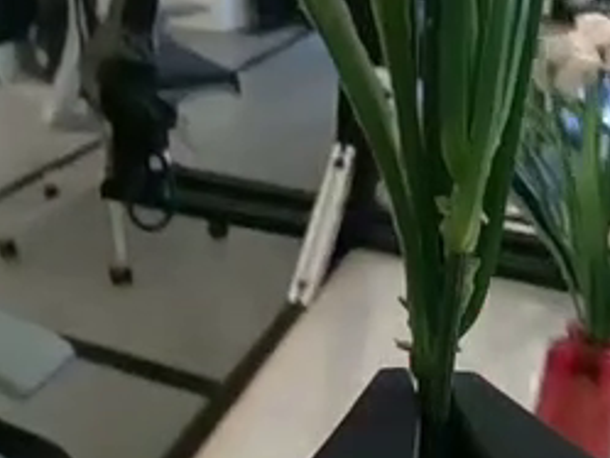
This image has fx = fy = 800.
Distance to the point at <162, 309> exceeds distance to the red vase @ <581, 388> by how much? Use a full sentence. Along the viewing axis, the point at <162, 309> lies beyond the red vase @ <581, 388> by 1696 millimeters.
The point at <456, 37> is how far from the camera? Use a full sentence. The distance from the camera to the point at <456, 37> comes out to 89 millimeters.
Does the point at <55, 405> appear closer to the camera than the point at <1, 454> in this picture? no
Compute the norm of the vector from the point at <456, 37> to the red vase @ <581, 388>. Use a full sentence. A string stretched from the point at <456, 37> to the red vase @ <581, 388> would measure 375 millimeters.
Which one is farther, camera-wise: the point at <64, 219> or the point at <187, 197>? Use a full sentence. Between the point at <187, 197> and the point at <64, 219>, the one that lies farther from the camera is the point at <64, 219>.
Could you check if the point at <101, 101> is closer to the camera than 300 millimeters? no
